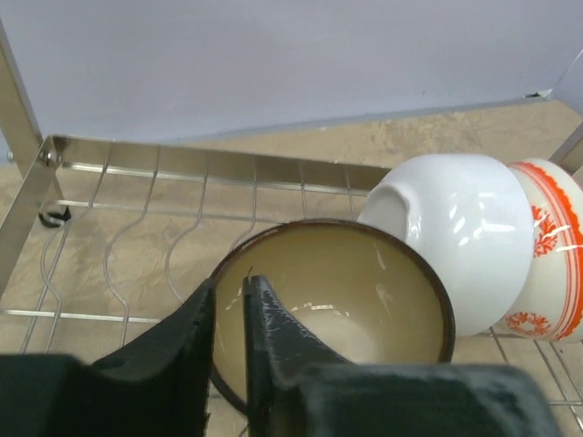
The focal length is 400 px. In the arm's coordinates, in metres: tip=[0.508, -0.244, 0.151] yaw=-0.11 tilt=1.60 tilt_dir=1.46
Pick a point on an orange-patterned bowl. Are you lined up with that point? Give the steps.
Orange-patterned bowl: at (556, 311)
Going straight down, the gripper lands at: (216, 410)
Error right in the image ≈ 0.167 m
Error up in the image ≈ 0.021 m
Image right, in the arm's axes = (cos(yaw), sin(yaw)) = (cos(-0.11), sin(-0.11)) = (0.994, -0.110)
Image up, in the arm's axes = (-sin(yaw), cos(yaw)) = (0.110, 0.994)
Move = error right × image right + error up × image up = 0.167 × (0.994, -0.110) + 0.021 × (0.110, 0.994) = (0.168, 0.003) m
Target = tip + move = (0.508, -0.244) + (0.168, 0.003) = (0.676, -0.241) m
Length of the move = √(0.168² + 0.003²) = 0.168 m
Lined up (within 0.02 m)? 0.168 ≥ 0.02, so no
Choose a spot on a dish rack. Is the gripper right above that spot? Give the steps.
Dish rack: at (165, 205)
Going straight down, the gripper lands at: (216, 410)
Error right in the image ≈ -0.057 m
Error up in the image ≈ 0.167 m
Image right, in the arm's axes = (cos(yaw), sin(yaw)) = (cos(-0.11), sin(-0.11)) = (0.994, -0.110)
Image up, in the arm's axes = (-sin(yaw), cos(yaw)) = (0.110, 0.994)
Move = error right × image right + error up × image up = -0.057 × (0.994, -0.110) + 0.167 × (0.110, 0.994) = (-0.038, 0.172) m
Target = tip + move = (0.508, -0.244) + (-0.038, 0.172) = (0.470, -0.072) m
Length of the move = √((-0.038)² + 0.172²) = 0.176 m
Lined up (within 0.02 m)? 0.176 ≥ 0.02, so no
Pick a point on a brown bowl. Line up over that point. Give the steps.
Brown bowl: at (356, 284)
Going straight down, the gripper lands at: (216, 410)
Error right in the image ≈ 0.058 m
Error up in the image ≈ 0.023 m
Image right, in the arm's axes = (cos(yaw), sin(yaw)) = (cos(-0.11), sin(-0.11)) = (0.994, -0.110)
Image up, in the arm's axes = (-sin(yaw), cos(yaw)) = (0.110, 0.994)
Move = error right × image right + error up × image up = 0.058 × (0.994, -0.110) + 0.023 × (0.110, 0.994) = (0.060, 0.016) m
Target = tip + move = (0.508, -0.244) + (0.060, 0.016) = (0.568, -0.228) m
Length of the move = √(0.060² + 0.016²) = 0.062 m
Already lined up (within 0.02 m)? 0.062 ≥ 0.02, so no
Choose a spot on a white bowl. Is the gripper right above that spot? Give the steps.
White bowl: at (446, 202)
Going straight down, the gripper lands at: (216, 410)
Error right in the image ≈ 0.108 m
Error up in the image ≈ 0.065 m
Image right, in the arm's axes = (cos(yaw), sin(yaw)) = (cos(-0.11), sin(-0.11)) = (0.994, -0.110)
Image up, in the arm's axes = (-sin(yaw), cos(yaw)) = (0.110, 0.994)
Move = error right × image right + error up × image up = 0.108 × (0.994, -0.110) + 0.065 × (0.110, 0.994) = (0.115, 0.053) m
Target = tip + move = (0.508, -0.244) + (0.115, 0.053) = (0.623, -0.191) m
Length of the move = √(0.115² + 0.053²) = 0.127 m
Lined up (within 0.02 m)? 0.127 ≥ 0.02, so no
